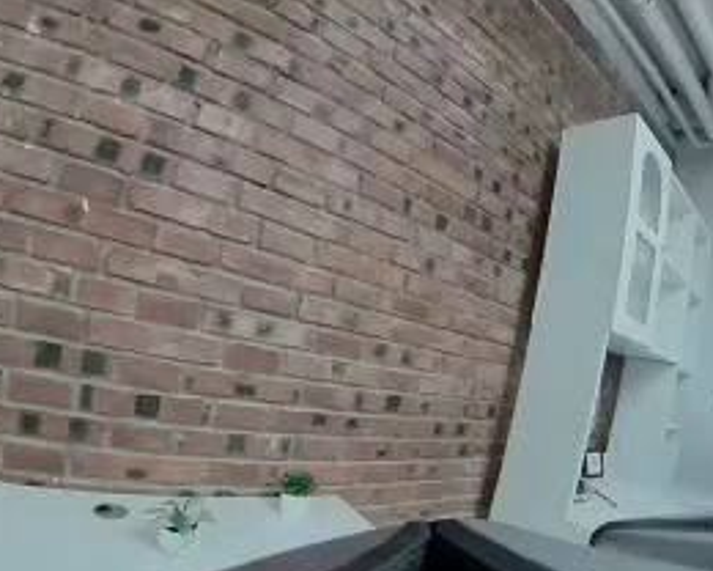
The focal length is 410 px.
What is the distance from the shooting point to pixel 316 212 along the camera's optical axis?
2.927 feet

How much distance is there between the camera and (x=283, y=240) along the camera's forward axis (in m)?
0.855

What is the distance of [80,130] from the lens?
2.172ft

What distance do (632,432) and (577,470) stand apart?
27.87 inches

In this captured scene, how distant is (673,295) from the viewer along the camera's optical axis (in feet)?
4.437

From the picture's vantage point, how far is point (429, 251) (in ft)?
3.452

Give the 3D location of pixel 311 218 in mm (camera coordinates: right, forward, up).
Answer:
(-97, 886, 143)

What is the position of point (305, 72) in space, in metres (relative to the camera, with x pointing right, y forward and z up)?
(-0.119, 0.872, 0.464)

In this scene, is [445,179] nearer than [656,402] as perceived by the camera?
Yes

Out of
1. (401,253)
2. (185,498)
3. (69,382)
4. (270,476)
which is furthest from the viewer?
(401,253)

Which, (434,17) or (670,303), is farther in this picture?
(670,303)

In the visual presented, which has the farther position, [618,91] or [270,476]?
[618,91]

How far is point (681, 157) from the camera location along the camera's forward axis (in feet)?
6.232

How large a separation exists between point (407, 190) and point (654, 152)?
0.851 meters

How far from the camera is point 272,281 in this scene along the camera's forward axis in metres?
0.844

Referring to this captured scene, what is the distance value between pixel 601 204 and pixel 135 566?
1349 millimetres

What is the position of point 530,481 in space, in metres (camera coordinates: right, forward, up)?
(0.480, 1.019, -0.554)

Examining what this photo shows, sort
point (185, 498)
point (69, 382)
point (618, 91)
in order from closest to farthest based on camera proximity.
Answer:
1. point (69, 382)
2. point (185, 498)
3. point (618, 91)

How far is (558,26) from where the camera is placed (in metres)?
1.385

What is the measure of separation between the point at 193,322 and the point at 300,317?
217mm

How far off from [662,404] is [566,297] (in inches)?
30.10

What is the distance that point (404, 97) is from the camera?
1006 mm

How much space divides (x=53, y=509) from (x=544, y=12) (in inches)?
78.68
